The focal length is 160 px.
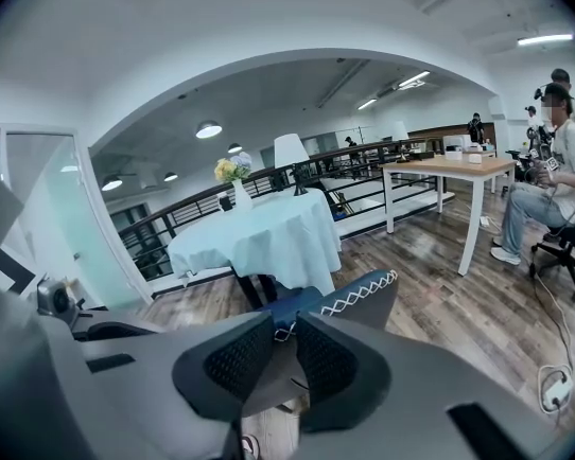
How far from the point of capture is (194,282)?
5.713 feet

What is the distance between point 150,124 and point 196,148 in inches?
69.35

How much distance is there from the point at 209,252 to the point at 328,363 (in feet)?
1.84

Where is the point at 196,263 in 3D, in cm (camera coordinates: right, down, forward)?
(-34.9, 12.9, 56.1)

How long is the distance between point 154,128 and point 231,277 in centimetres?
427.1

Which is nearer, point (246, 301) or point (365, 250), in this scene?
point (246, 301)

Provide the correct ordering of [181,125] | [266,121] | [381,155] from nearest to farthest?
1. [381,155]
2. [181,125]
3. [266,121]

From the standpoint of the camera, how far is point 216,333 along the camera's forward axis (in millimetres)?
72

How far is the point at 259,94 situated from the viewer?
3491 millimetres

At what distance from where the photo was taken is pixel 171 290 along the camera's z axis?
171.2 centimetres

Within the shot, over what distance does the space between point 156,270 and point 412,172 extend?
11.035ft

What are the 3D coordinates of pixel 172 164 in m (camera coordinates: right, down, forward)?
(-3.722, -2.127, 4.309)

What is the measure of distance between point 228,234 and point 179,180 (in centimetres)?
542.5

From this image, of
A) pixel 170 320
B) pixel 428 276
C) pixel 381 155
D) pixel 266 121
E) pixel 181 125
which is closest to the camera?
pixel 428 276

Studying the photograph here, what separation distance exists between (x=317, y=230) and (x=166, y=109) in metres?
4.32

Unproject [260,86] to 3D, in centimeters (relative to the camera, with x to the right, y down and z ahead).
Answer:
(-65.3, -356.6, 315.2)

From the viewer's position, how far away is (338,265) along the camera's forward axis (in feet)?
2.71

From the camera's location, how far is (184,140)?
4140 mm

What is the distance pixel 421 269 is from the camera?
102.4 cm

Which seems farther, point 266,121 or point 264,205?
point 266,121

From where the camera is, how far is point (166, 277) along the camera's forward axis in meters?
1.90

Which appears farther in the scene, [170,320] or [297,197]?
[170,320]

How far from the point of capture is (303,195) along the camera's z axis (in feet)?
3.02
